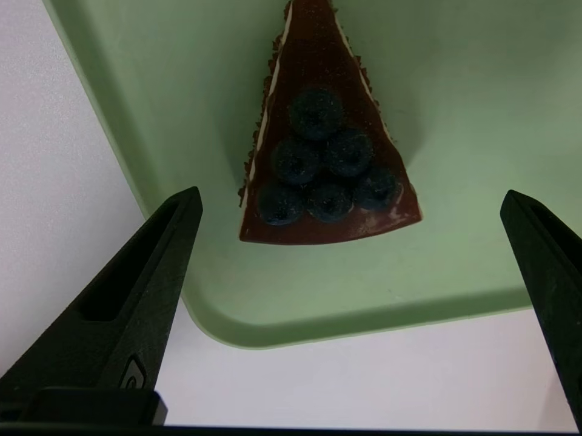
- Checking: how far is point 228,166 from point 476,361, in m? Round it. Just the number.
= 0.21
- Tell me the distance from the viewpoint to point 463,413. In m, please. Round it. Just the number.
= 0.29
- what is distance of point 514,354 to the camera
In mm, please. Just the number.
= 253
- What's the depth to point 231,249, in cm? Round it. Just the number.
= 20
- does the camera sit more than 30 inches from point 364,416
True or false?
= false
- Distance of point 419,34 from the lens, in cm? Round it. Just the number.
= 14
